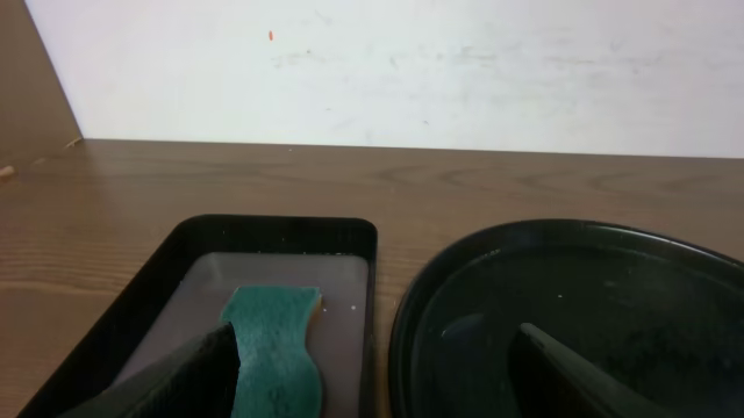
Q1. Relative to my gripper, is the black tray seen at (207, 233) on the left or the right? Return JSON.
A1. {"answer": "left"}

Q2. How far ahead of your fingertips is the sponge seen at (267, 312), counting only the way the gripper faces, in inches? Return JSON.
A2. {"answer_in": 5.6}

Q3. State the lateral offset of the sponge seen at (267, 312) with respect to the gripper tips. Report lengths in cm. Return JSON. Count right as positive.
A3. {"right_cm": -7.7}

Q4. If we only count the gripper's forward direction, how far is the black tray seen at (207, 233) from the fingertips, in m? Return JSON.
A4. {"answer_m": 0.247}

